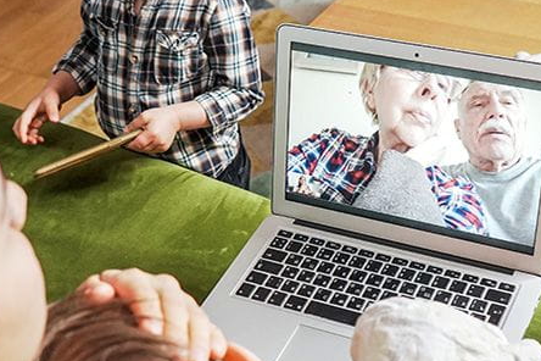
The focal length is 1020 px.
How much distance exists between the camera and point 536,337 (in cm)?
126

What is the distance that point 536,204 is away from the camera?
1183mm

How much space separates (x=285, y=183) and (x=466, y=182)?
0.77 feet

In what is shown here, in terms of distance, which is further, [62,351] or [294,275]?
[294,275]

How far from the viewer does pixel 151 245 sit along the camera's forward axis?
1.41 meters

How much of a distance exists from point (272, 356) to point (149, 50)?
647 millimetres

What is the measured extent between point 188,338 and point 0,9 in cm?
252

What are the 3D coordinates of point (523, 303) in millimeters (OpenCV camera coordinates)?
(296, 143, 1184)

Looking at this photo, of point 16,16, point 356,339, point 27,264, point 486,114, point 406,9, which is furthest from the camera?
point 16,16

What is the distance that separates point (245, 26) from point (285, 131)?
36 cm

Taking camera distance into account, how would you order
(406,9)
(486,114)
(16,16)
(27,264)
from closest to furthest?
(27,264), (486,114), (406,9), (16,16)

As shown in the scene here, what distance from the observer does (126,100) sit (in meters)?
1.67

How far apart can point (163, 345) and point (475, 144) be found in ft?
2.05

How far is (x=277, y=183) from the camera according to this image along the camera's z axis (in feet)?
4.33

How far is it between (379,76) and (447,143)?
116mm

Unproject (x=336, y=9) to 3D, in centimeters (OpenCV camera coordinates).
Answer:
(11, -29, 172)

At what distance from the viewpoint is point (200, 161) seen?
66.9 inches

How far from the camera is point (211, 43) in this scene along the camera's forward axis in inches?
63.3

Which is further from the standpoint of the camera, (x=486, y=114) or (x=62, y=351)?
(x=486, y=114)

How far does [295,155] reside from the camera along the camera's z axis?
1.31m

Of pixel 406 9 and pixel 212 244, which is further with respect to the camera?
pixel 406 9

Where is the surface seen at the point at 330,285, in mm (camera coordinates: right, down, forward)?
(73, 128, 1232)

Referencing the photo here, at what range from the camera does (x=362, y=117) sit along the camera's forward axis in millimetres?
1265
